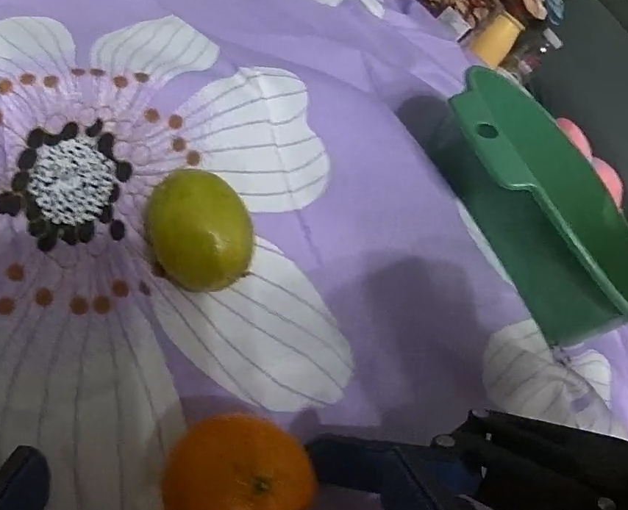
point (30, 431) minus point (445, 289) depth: -117mm
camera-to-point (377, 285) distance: 206mm
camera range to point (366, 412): 169mm
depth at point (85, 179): 146mm
